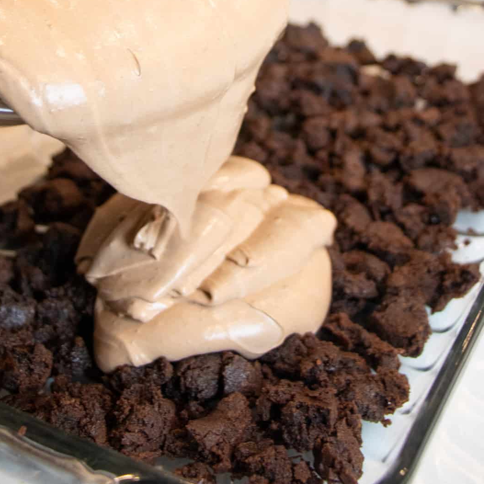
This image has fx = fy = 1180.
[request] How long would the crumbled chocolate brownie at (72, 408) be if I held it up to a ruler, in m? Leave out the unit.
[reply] 0.030
